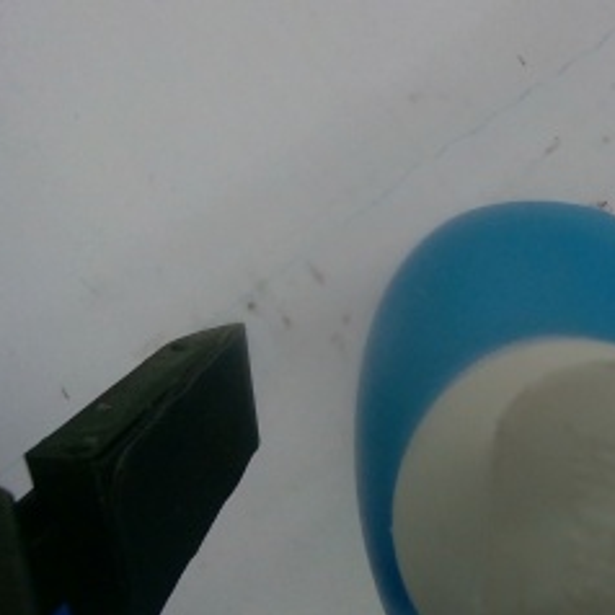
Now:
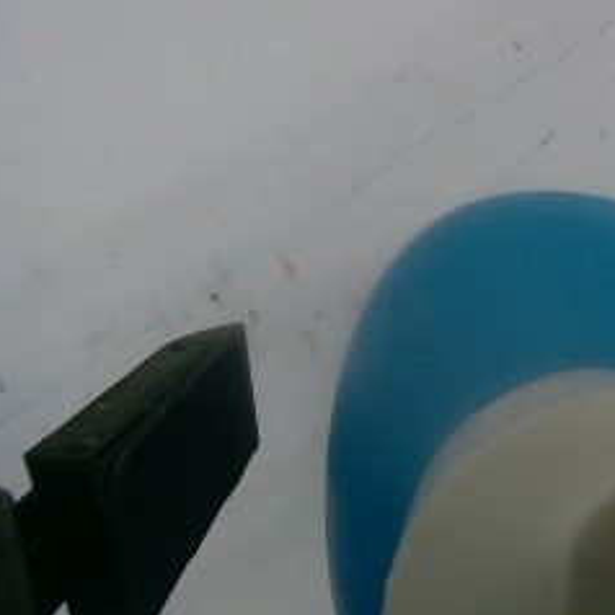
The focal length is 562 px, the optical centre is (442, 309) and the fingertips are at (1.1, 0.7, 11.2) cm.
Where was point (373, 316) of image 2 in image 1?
[387, 309]
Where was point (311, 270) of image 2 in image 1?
[338, 277]
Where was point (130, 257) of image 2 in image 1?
[174, 271]
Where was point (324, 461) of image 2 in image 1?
[351, 443]
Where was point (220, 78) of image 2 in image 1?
[250, 105]
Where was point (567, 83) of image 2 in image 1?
[570, 93]
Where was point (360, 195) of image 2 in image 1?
[380, 206]
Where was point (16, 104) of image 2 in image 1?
[68, 138]
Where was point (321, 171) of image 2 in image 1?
[344, 186]
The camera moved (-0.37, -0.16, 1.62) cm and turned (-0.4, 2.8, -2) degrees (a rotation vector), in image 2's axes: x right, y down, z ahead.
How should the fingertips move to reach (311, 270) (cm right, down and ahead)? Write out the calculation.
Match in image 1: (338, 277)
Lens distortion: small
With the camera's turn undone = (338, 277) rotated by (0.4, -2.8, 2) degrees = (311, 269)
Disparity in y = 269 - 270 = -1 px, too small to triangulate
Depth ≈ 22.1 cm
Right of the camera = (x - centre x) × depth / focal length = (311 - 442) × 22.1 / 562 = -5.2 cm
Down from the camera = (y - centre y) × depth / focal length = (270 - 309) × 22.1 / 562 = -1.5 cm
From the fingertips = (right, down, depth) - fingertips = (-5.2, -1.5, 22.1) - (1.1, 0.7, 11.2) = (-6.3, -2.2, 10.9) cm
Between the fingers? no
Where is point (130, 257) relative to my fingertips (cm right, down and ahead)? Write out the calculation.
Match in image 1: (174, 271)
Lens distortion: small, but there's too little parallax to triangulate reliably
Depth ≈ 22.1 cm
Right of the camera = (x - centre x) × depth / focal length = (130 - 442) × 22.1 / 562 = -12.3 cm
Down from the camera = (y - centre y) × depth / focal length = (257 - 309) × 22.1 / 562 = -2.0 cm
From the fingertips = (right, down, depth) - fingertips = (-12.3, -2.0, 22.1) - (1.1, 0.7, 11.2) = (-13.4, -2.7, 10.9) cm
Between the fingers? no
